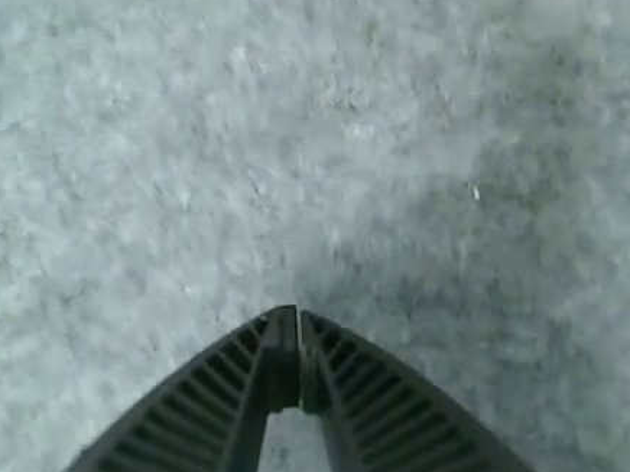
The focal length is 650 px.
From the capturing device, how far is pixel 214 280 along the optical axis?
0.167 metres

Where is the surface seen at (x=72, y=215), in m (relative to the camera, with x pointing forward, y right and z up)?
(0.176, -0.064, 0.005)

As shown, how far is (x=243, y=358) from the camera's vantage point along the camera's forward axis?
11.0 cm

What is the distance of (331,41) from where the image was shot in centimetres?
18.0

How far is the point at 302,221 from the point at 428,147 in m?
0.038

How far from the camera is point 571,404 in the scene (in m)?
0.149

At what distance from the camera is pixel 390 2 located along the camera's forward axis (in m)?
0.181

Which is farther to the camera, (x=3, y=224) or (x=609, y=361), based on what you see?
(x=3, y=224)

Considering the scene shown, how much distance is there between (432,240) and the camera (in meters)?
0.163

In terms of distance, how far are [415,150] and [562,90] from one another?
4.2 centimetres

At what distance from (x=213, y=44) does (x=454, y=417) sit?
0.131 meters

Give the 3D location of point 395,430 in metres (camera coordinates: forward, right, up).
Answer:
(0.090, 0.011, -0.027)

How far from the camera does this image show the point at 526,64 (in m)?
0.171

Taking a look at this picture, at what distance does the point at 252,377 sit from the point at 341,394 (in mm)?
14

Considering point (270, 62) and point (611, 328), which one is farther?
point (270, 62)

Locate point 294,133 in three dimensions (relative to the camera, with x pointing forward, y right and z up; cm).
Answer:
(17.4, -0.6, 2.8)

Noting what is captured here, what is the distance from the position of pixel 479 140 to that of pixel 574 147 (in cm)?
2.4

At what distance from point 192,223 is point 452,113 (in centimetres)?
7.4

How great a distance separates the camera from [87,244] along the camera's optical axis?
173 millimetres

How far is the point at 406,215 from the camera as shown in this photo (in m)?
0.165
